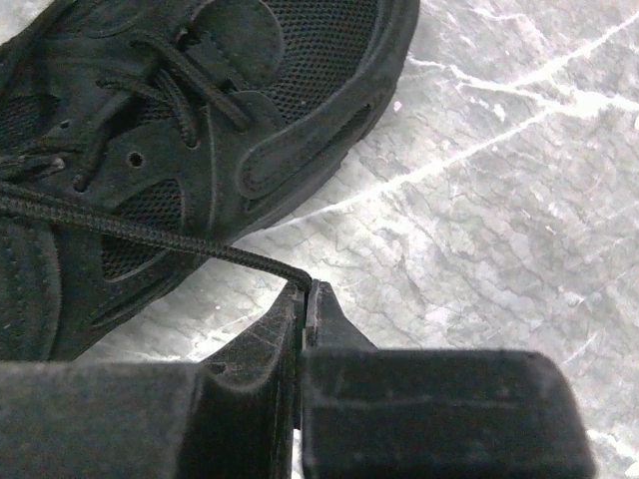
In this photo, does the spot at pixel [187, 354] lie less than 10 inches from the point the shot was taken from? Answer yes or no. Yes.
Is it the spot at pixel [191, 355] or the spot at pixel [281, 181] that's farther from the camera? The spot at pixel [191, 355].
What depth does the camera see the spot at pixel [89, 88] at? 4.4 inches.
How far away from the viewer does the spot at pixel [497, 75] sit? 8.5 inches.
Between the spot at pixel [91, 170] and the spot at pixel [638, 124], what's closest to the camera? The spot at pixel [91, 170].
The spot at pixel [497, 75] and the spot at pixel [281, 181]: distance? 5.6 inches.
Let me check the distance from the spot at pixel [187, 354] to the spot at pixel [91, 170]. 4.4 inches.
